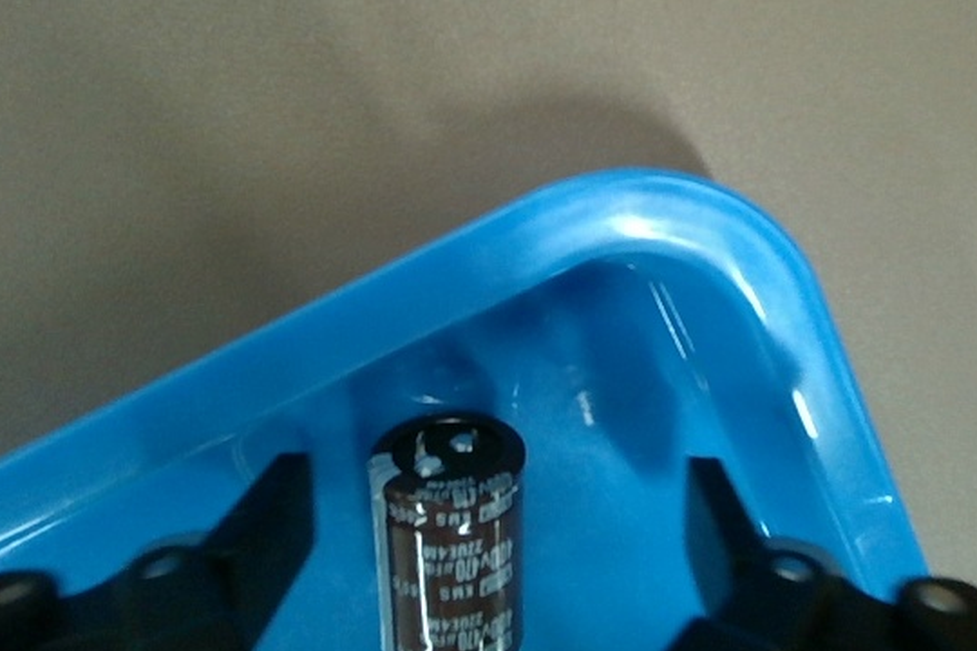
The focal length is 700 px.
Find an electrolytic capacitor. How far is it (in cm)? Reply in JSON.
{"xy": [449, 527], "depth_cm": 12.6}
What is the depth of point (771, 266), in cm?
11.4
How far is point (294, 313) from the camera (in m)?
0.111
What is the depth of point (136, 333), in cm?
14.0
